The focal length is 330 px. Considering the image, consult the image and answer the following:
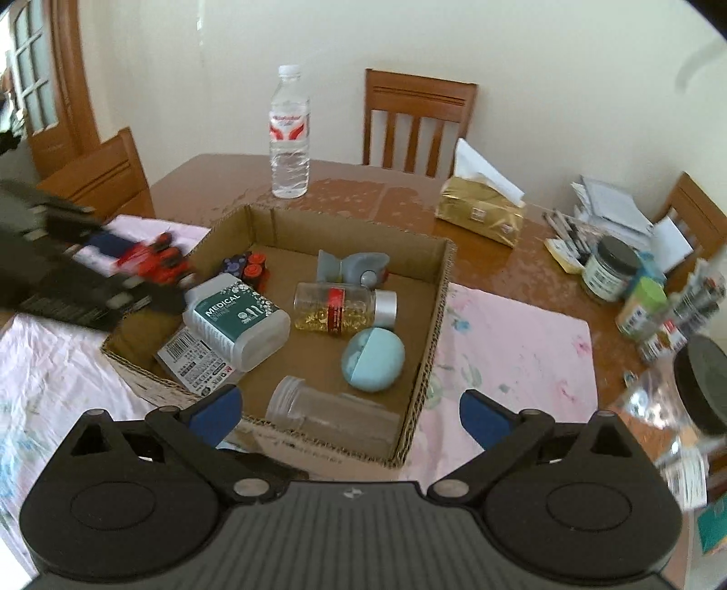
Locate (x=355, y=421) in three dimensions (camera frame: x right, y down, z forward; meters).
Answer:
(0.002, 0.072, 0.214)

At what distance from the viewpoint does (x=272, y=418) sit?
0.213 metres

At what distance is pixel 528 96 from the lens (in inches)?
34.68

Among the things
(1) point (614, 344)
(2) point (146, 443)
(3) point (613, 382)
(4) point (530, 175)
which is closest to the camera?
(2) point (146, 443)

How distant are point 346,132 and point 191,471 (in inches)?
52.87

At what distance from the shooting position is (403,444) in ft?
0.614

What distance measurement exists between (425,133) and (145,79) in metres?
1.392

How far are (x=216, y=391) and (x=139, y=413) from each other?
0.729ft

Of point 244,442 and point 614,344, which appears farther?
point 614,344

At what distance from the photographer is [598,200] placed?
86.3 cm

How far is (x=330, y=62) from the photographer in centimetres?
99.5

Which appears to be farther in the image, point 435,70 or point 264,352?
point 435,70

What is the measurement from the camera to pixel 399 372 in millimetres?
276

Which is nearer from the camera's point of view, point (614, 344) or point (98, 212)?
point (614, 344)

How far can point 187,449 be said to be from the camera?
6.6 cm

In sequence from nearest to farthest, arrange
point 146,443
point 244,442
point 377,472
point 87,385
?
point 146,443 → point 377,472 → point 244,442 → point 87,385

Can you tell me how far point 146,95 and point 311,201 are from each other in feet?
4.944

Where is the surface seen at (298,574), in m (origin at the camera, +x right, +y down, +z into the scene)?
(-0.007, 0.036, 0.036)

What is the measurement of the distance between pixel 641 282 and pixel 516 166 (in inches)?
37.60

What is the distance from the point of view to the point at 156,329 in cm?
28.5

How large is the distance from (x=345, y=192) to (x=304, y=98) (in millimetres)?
178

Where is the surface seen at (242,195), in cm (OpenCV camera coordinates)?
(-19.0, -20.1, 54.2)

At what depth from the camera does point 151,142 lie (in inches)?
56.01
